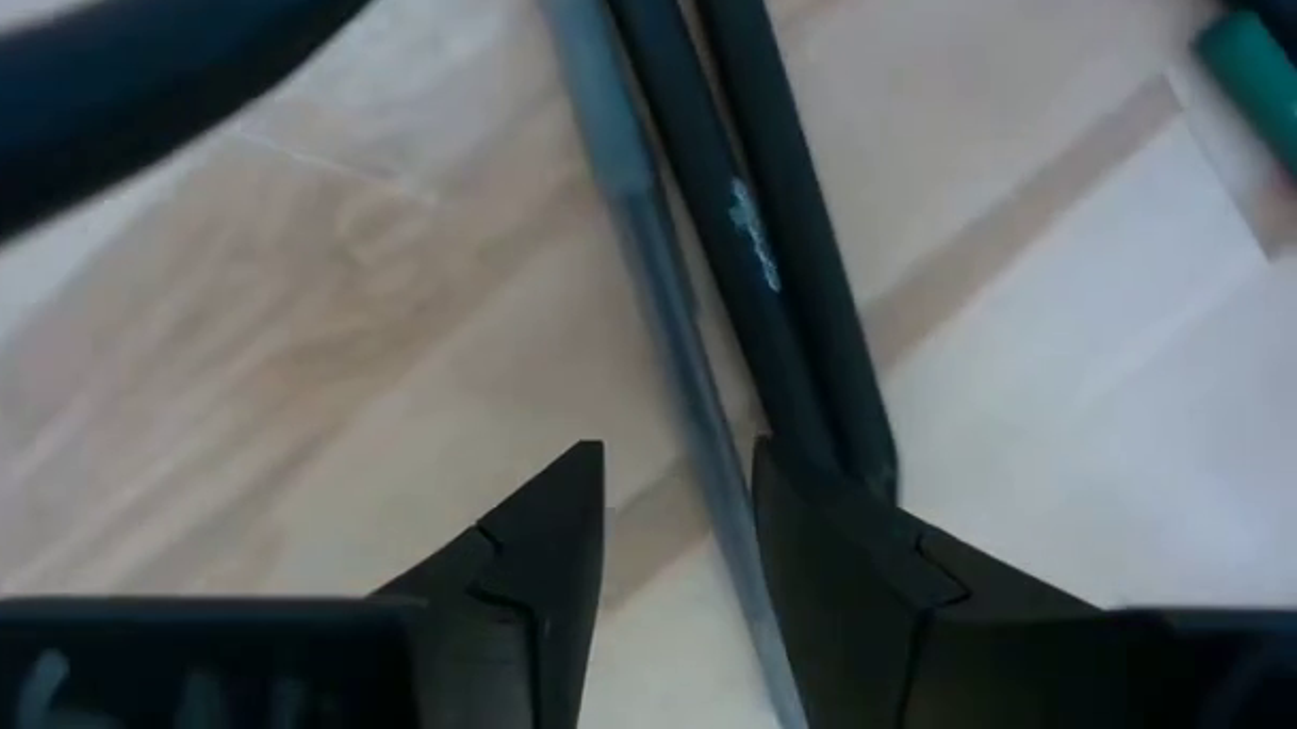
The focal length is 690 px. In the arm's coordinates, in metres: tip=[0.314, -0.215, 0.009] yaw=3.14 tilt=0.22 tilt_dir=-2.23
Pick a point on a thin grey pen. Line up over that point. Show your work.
Thin grey pen: at (659, 301)
Going straight down, the gripper lands at: (665, 443)
Offset right in the picture ≈ -0.001 m
Offset up in the picture ≈ 0.026 m
Picture right, in the arm's axes = (cos(yaw), sin(yaw)) = (cos(3.14), sin(3.14)) = (-1.000, 0.002)
Picture up, in the arm's axes = (-sin(yaw), cos(yaw)) = (-0.002, -1.000)
Move = offset right × picture right + offset up × picture up = -0.001 × (-1.000, 0.002) + 0.026 × (-0.002, -1.000) = (0.001, -0.026) m
Target = tip + move = (0.314, -0.215) + (0.001, -0.026) = (0.315, -0.241) m
Distance to move = √(0.001² + (-0.026)²) = 0.026 m
Lined up before the move (within 0.02 m)? 0.026 ≥ 0.02, so no
